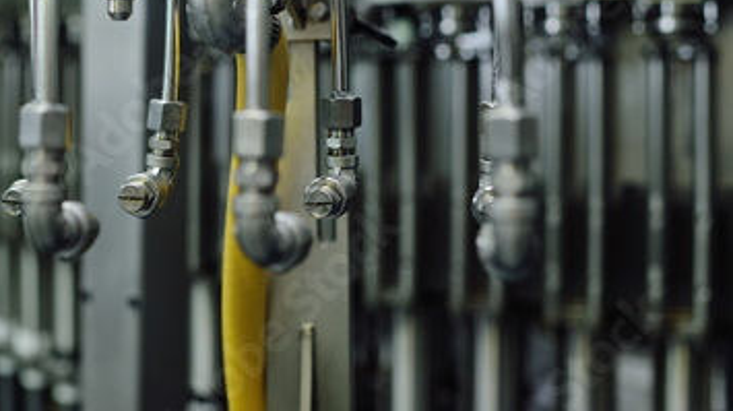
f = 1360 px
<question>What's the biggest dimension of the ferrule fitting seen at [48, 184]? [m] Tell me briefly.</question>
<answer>About 0.067 metres.</answer>
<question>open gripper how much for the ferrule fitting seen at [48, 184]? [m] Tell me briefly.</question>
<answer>About 0.026 metres.</answer>
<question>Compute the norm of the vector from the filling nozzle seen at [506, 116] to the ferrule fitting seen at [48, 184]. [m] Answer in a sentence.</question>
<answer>It's about 0.189 metres.</answer>
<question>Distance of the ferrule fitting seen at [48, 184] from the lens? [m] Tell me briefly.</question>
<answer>0.567 metres from the camera.</answer>
